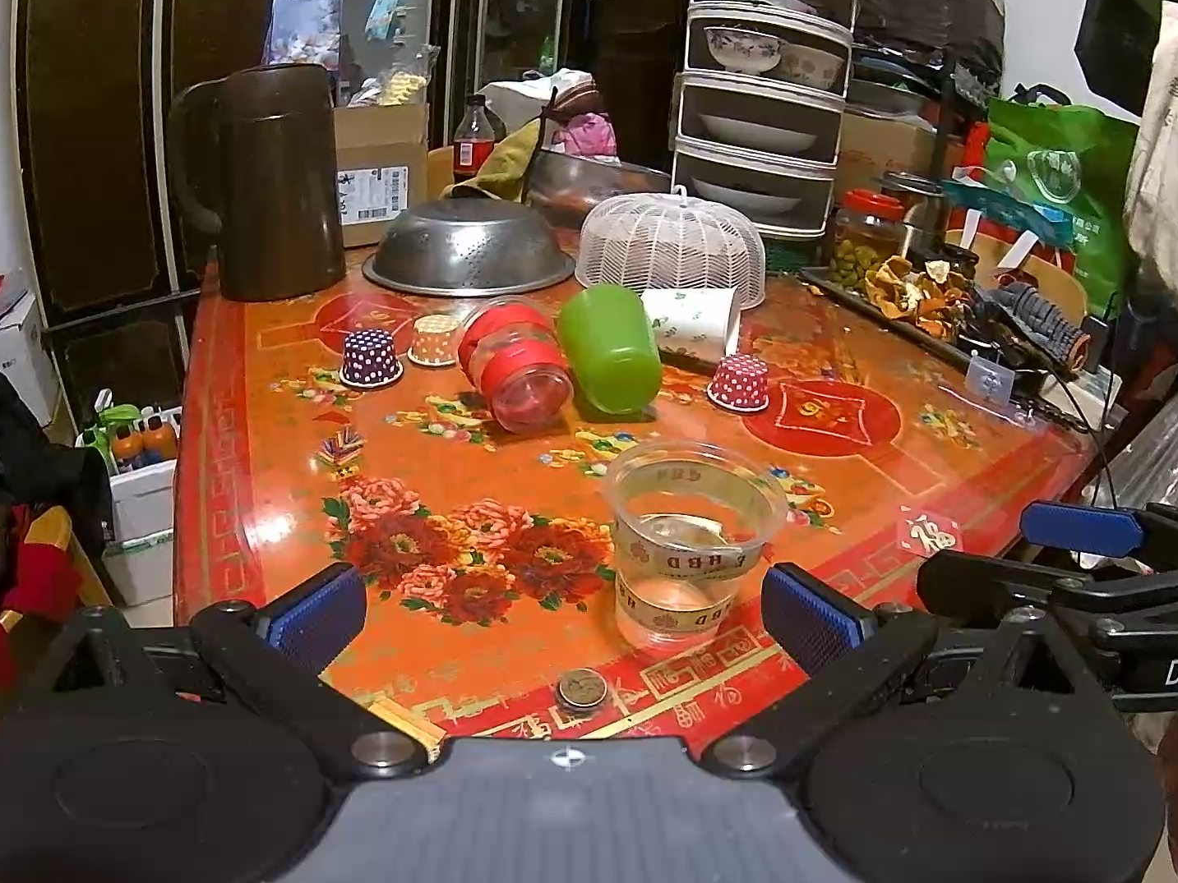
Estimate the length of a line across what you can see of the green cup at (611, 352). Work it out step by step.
Real span ≈ 10.4 cm
Edge pixels: (591, 287), (631, 418)
Apparent span = sqrt((631 - 591)^2 + (418 - 287)^2) = 137 px
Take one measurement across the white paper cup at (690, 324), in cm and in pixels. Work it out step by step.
Real span ≈ 5.9 cm
Edge pixels: (690, 288), (690, 359)
Apparent span = 359 - 288 = 71 px
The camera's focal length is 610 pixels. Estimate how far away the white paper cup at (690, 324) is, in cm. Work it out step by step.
Depth = focal length * real span / apparent span = 610 * 5.9 / 71 = 50.7 cm
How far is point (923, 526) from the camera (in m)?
0.35
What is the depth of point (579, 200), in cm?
88.8
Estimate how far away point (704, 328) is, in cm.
48.5
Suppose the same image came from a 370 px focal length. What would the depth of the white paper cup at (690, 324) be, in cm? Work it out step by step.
Depth = focal length * real span / apparent span = 370 * 5.9 / 71 = 30.7 cm
